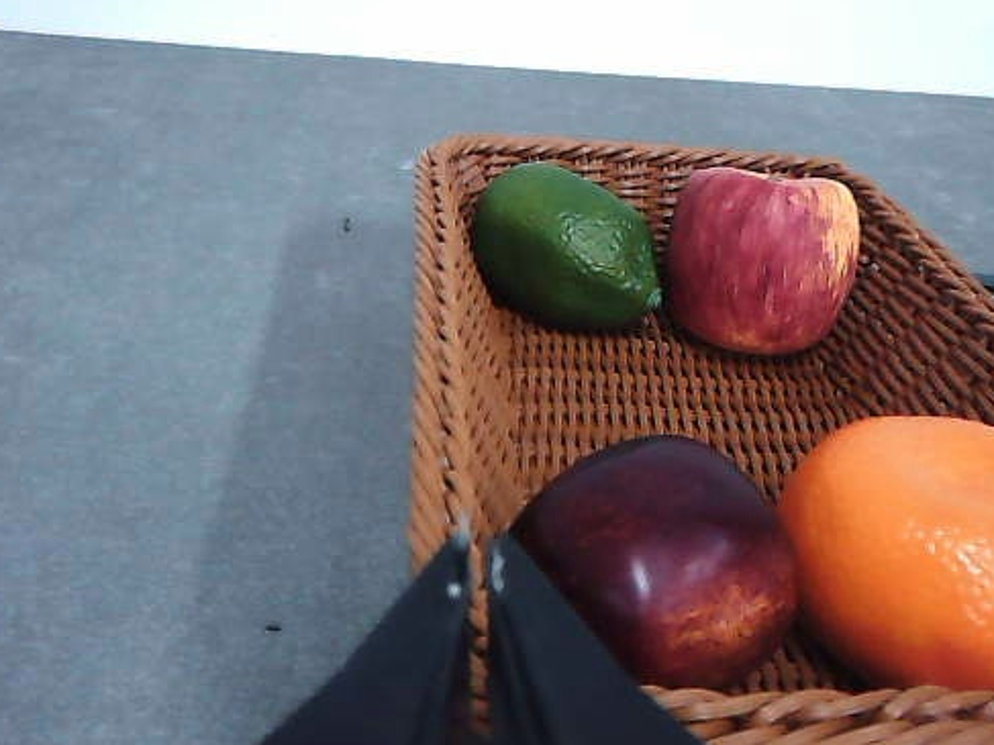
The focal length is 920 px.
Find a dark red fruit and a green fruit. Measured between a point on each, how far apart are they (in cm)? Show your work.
Dark red fruit: at (666, 558), depth ≈ 19.7 cm
Green fruit: at (566, 245), depth ≈ 34.6 cm
Gap in the image plane ≈ 8.2 cm
Depth gap = 34.6 - 19.7 = 14.9 cm
Distance = √(gap in the image plane² + depth gap²) = √(8.2² + 14.9²) = 17.0 cm
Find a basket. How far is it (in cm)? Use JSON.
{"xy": [452, 448], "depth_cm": 22.3}
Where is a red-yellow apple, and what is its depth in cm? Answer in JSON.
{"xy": [764, 258], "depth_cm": 33.0}
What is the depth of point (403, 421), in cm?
33.5
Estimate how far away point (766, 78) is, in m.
0.73
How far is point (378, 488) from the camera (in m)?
0.30
